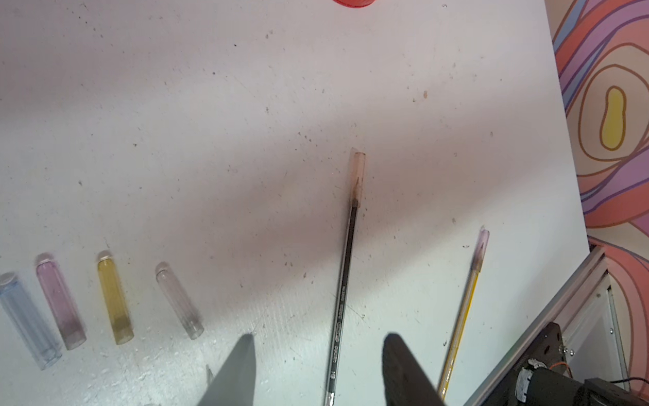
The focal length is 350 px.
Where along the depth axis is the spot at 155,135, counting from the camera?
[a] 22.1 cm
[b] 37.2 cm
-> a
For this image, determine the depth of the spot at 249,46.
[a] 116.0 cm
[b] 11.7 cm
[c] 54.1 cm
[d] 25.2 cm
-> d
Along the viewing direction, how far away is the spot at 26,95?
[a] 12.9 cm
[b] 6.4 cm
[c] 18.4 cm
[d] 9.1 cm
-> c
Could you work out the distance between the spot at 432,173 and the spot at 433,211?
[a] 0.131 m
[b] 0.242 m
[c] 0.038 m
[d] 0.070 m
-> c
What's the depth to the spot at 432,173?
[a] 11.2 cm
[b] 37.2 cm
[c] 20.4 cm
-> b
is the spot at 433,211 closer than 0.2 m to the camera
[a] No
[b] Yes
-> a
